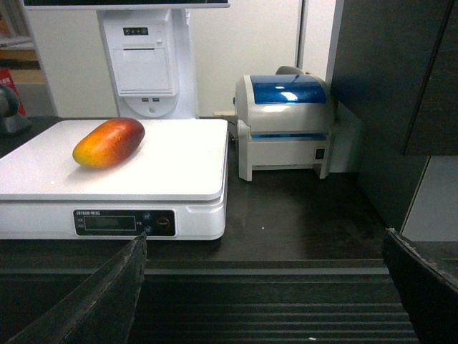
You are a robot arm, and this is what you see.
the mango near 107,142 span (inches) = 4
